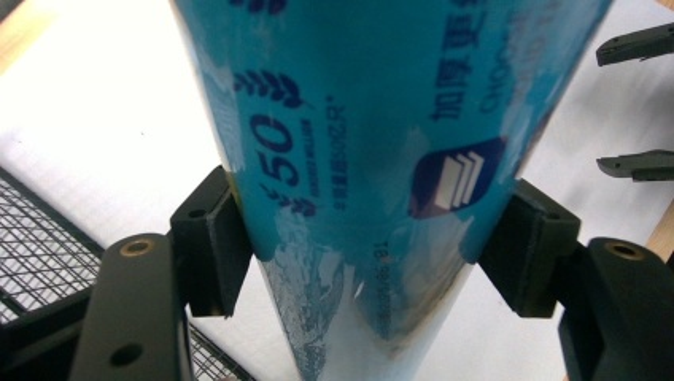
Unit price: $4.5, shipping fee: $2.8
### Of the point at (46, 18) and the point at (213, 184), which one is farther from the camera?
the point at (46, 18)

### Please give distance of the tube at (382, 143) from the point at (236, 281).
6 centimetres

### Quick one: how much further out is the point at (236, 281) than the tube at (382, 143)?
4 centimetres

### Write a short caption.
A robot gripper holds a glossy blue package above a white surface.

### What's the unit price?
$4.5

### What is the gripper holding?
a shiny blue package

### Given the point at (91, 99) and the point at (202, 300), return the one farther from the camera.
the point at (91, 99)

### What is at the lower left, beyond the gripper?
a black wire mesh

